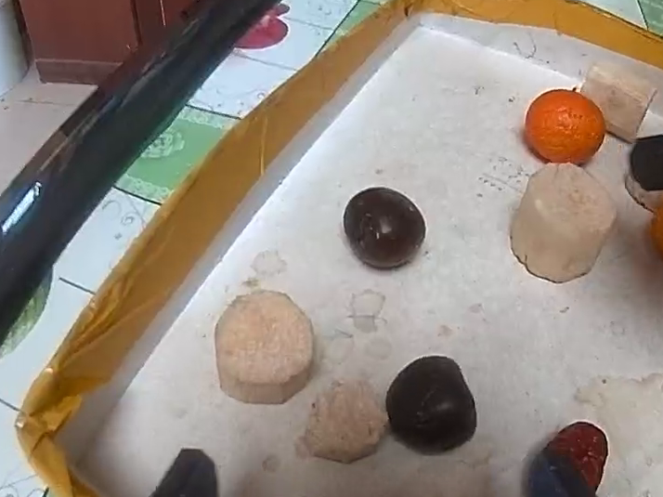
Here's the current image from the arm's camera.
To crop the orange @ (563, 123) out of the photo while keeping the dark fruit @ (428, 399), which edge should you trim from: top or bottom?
top
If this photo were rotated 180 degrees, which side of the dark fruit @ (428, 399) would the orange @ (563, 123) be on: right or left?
left
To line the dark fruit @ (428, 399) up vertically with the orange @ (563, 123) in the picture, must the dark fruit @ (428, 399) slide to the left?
no
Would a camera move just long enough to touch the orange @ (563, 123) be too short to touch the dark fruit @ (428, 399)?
no
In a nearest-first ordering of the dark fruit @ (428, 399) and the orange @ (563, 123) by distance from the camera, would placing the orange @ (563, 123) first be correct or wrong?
wrong
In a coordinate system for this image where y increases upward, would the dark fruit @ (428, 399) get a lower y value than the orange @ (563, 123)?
yes
